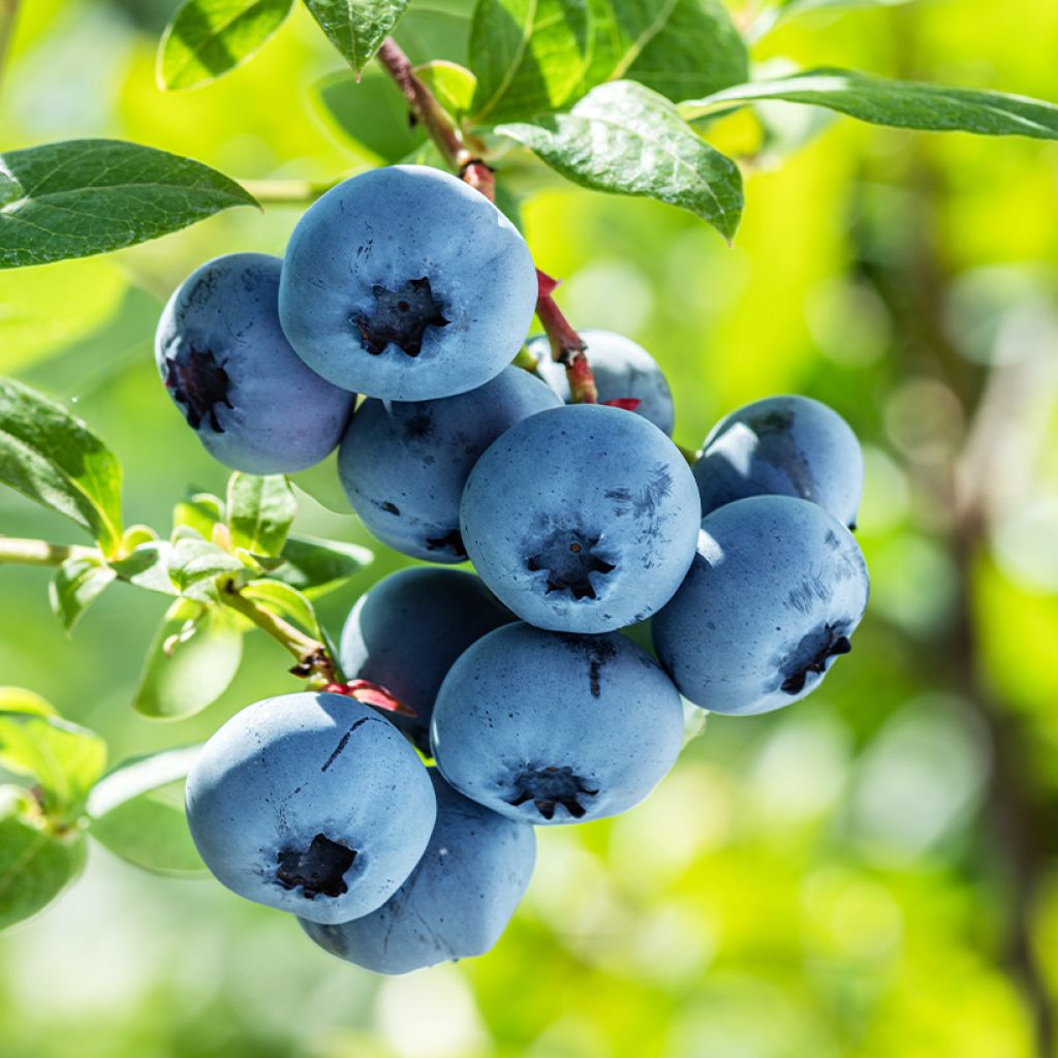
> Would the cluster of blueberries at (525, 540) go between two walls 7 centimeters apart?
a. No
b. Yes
b. Yes
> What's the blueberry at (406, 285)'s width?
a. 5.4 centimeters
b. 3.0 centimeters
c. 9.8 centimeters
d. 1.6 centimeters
d. 1.6 centimeters
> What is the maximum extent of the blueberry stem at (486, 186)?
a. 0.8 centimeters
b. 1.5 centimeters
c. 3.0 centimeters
c. 3.0 centimeters
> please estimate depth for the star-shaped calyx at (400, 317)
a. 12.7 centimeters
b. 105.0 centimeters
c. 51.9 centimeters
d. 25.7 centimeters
a. 12.7 centimeters
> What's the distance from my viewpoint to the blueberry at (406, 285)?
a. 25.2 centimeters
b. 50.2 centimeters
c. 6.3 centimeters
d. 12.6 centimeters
d. 12.6 centimeters
